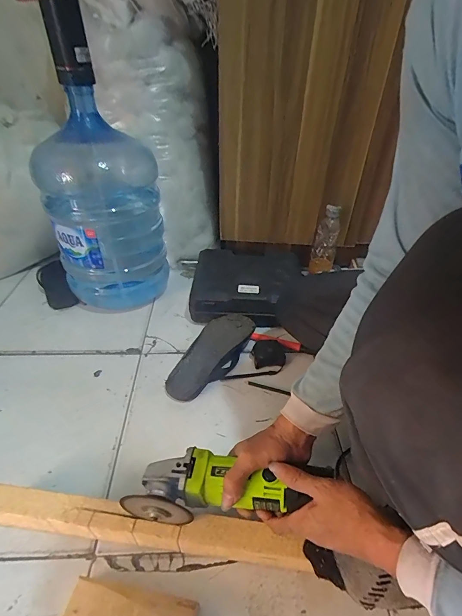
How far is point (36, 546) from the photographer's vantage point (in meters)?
0.45

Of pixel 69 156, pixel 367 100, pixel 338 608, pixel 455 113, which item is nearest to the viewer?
pixel 455 113

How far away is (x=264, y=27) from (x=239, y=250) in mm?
482

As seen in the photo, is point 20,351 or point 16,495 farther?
point 20,351

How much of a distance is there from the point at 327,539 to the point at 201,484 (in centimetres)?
15.6

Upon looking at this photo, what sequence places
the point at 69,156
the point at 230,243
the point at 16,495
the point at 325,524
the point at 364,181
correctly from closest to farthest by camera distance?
1. the point at 325,524
2. the point at 16,495
3. the point at 69,156
4. the point at 364,181
5. the point at 230,243

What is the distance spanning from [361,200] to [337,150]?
0.472 ft

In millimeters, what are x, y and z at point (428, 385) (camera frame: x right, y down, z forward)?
(75, 30, 122)

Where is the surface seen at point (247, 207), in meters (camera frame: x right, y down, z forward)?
(0.047, -0.270, 0.940)

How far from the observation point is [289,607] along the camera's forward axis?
403mm

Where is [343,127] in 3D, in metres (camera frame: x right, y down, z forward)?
(0.264, -0.417, 0.813)

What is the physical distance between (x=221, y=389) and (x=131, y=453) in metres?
0.21

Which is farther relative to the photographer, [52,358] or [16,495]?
[52,358]

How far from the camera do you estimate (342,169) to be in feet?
2.84

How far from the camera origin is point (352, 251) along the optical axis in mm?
1046

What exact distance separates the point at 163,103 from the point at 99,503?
34.20 inches

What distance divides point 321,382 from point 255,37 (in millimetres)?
724

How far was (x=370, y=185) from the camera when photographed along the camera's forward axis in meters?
0.89

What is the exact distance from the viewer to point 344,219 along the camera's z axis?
0.93 meters

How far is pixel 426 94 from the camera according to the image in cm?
25.2

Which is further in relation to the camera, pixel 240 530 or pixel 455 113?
pixel 240 530

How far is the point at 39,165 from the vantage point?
689 mm

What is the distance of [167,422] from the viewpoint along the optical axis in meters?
0.62
